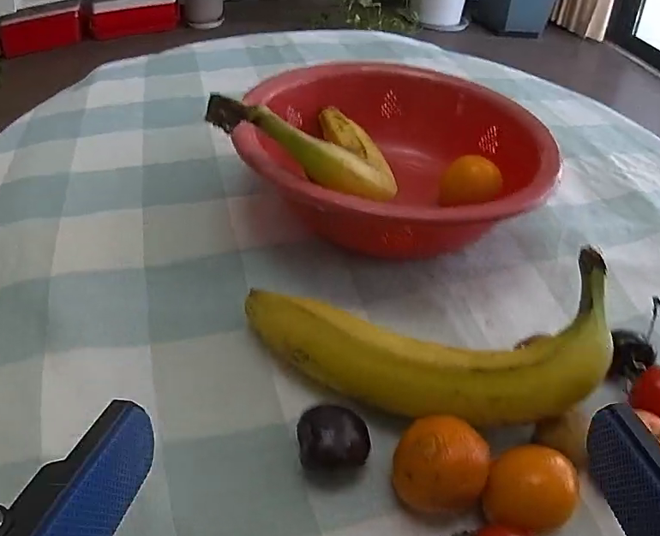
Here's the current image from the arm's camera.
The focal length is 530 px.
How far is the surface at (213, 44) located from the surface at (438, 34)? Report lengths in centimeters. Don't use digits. One hundred seventy-eight centimetres
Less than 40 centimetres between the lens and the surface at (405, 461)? Yes
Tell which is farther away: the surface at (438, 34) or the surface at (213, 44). The surface at (438, 34)
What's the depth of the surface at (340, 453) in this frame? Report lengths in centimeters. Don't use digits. Twenty-one centimetres
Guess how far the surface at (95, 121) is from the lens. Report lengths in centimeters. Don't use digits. Forty-two centimetres
